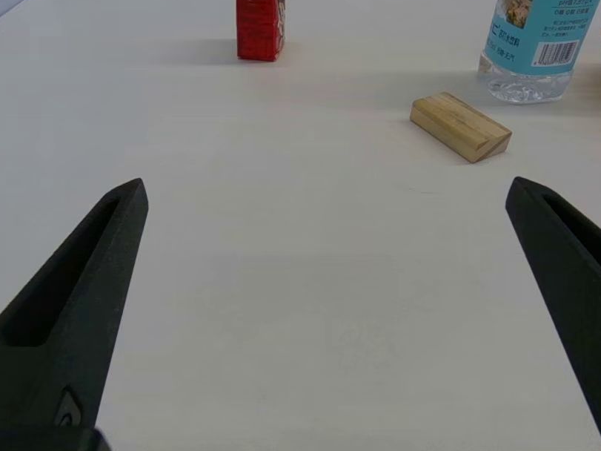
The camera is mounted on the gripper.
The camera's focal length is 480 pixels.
[INFO] true length of the wood block: 7 centimetres
[INFO] the bottle z-depth: 32 centimetres
[INFO] measured distance the wood block near (461, 127) to the bottle near (539, 24): 10 centimetres
[INFO] depth reading for the wood block: 30 centimetres
